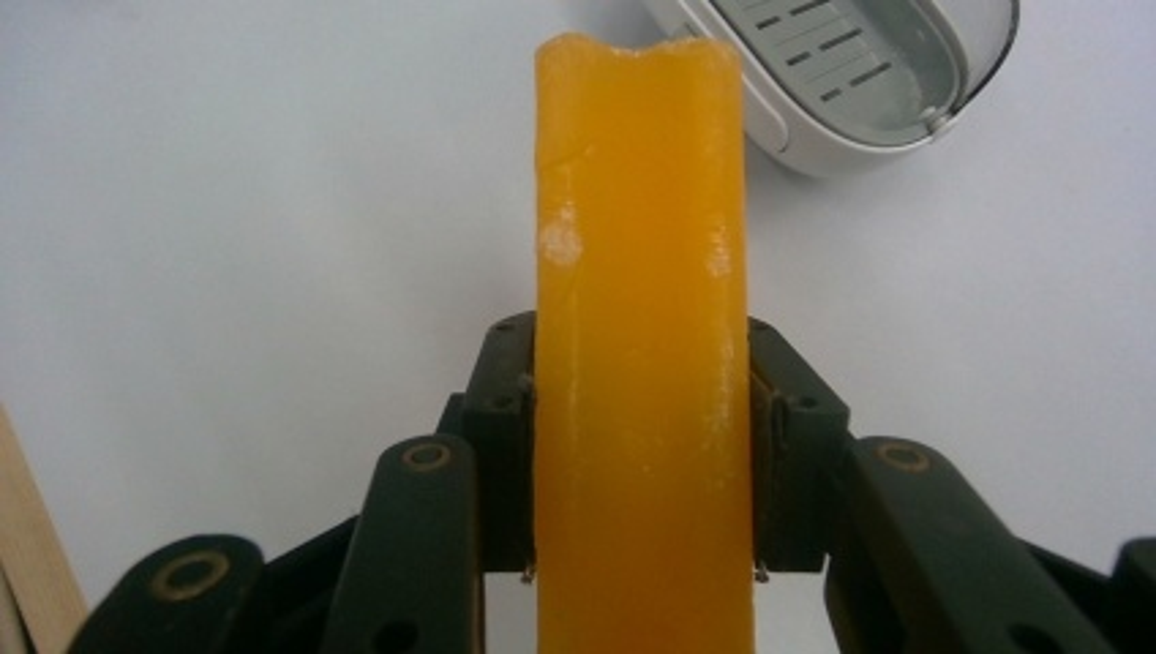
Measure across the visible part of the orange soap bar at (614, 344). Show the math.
Real span ≈ 3.0 cm
Opposite edges: (535, 344), (745, 344)
Span in pixels = 745 − 535 = 210 px
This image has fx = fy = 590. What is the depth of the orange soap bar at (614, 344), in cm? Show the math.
Distance from the camera = focal length × real span ÷ span in pixels = 590 × 3.0 ÷ 210 = 8.4 cm
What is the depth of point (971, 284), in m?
0.221
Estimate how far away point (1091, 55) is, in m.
0.244
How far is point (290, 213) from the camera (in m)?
0.216
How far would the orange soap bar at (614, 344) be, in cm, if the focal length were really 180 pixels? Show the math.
Distance from the camera = focal length × real span ÷ span in pixels = 180 × 3.0 ÷ 210 = 2.6 cm
